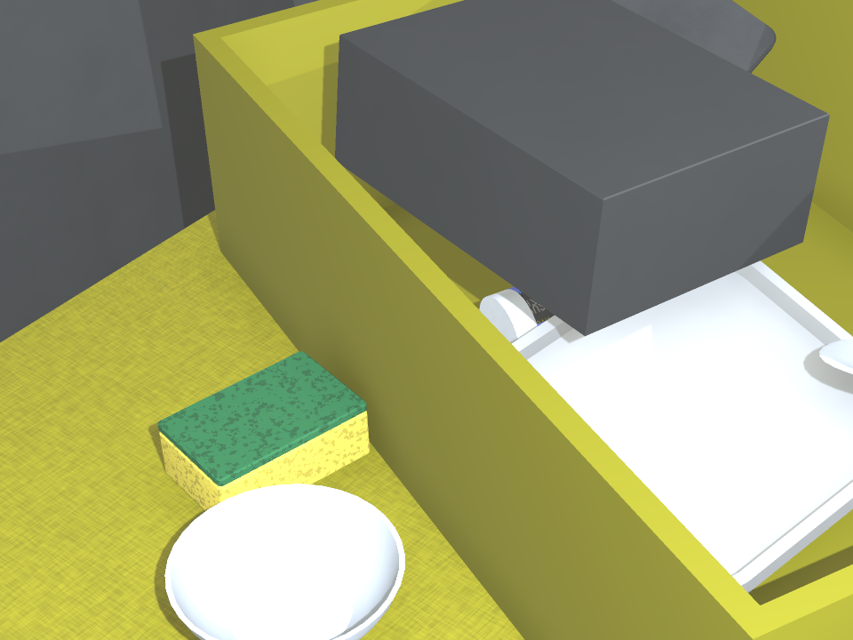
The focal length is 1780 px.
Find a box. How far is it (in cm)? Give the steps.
Location: (577, 149)
Edges: (341, 34), (768, 256)
Apparent span = √((768 − 341)² + (256 − 34)²) = 481 px
Real span ≈ 29.3 cm
Distance from the camera = focal length × real span ÷ apparent span = 1780 × 29.3 ÷ 481 = 108.4 cm
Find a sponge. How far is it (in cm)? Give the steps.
Location: (266, 432)
Edges: (176, 481), (354, 393)
Apparent span = √((354 − 176)² + (481 − 393)²) = 199 px
Real span ≈ 11.6 cm
Distance from the camera = focal length × real span ÷ apparent span = 1780 × 11.6 ÷ 199 = 103.8 cm
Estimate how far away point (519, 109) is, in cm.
102.4
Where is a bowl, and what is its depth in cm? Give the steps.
Location: (285, 566)
Edges: (167, 561), (404, 561)
Apparent span = 404 − 167 = 237 px
Real span ≈ 12.6 cm
Distance from the camera = focal length × real span ÷ apparent span = 1780 × 12.6 ÷ 237 = 94.6 cm
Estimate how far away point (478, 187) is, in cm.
102.9
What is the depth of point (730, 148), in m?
1.000
